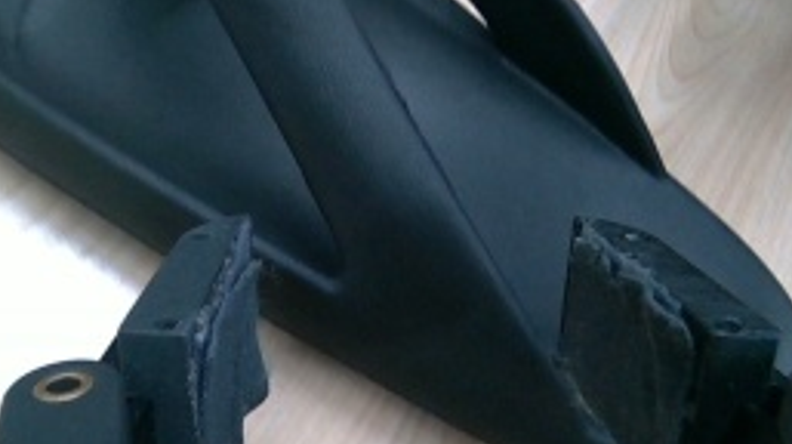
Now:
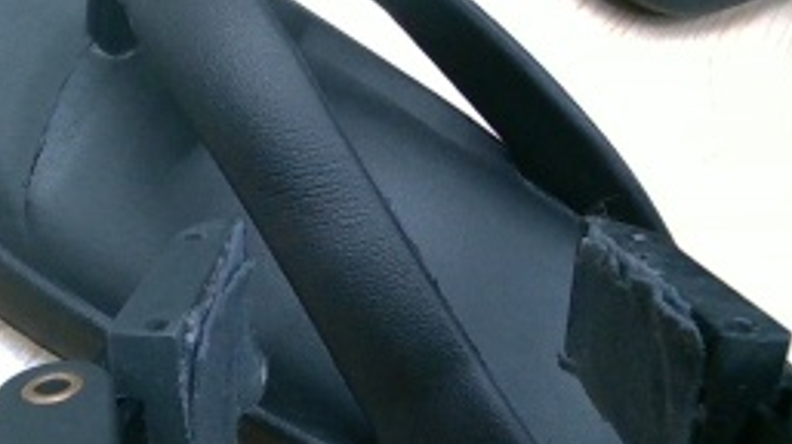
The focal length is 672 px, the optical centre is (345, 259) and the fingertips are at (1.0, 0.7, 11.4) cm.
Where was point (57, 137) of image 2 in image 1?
out of view
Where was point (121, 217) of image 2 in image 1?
[111, 58]
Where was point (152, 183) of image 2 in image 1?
[147, 34]
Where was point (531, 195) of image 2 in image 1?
[517, 78]
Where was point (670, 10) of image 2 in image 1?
out of view
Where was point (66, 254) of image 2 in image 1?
[55, 84]
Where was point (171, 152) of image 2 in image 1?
[165, 5]
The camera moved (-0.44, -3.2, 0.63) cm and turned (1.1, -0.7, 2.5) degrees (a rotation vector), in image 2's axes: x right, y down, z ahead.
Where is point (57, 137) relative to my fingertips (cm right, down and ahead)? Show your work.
In image 1: out of view, so can't triangulate
Depth ≈ 15.6 cm
Right of the camera = (x - centre x) * depth / focal length = (57 - 345) * 15.6 / 672 = -6.7 cm
Down from the camera = (y - centre y) * depth / focal length = (137 - 259) * 15.6 / 672 = -2.8 cm
Offset = (right, down, depth) - fingertips = (-6.7, -2.8, 15.6) - (1.0, 0.7, 11.4) = (-7.7, -3.5, 4.2) cm
Would closing now pinch that exact spot? no
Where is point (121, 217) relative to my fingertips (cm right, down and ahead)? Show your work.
In image 1: (111, 58)
Lens distortion: small
With the camera's turn undone = (111, 58) rotated by (-1.1, 0.7, -2.5) degrees = (113, 83)
Parallax in y = 83 - 217 = -134 px
Pixels from centre = 83 - 259 = -176 px
Depth = (focal length * move down - pixels from centre * move ahead) / parallax = (672 * (-3.2) - (-176) * 0.63) / (-134) = (-2150.4 - (-110.88)) / (-134) = -2039.52 / (-134) = 15.2 cm
Right of the camera = (x - centre x) * depth / focal length = (121 - 345) * 15.2 / 672 = -5.1 cm
Down from the camera = (y - centre y) * depth / focal length = (217 - 259) * 15.2 / 672 = -0.9 cm
Offset = (right, down, depth) - fingertips = (-5.1, -0.9, 15.2) - (1.0, 0.7, 11.4) = (-6.1, -1.6, 3.8) cm
Would closing now pinch that exact spot? no
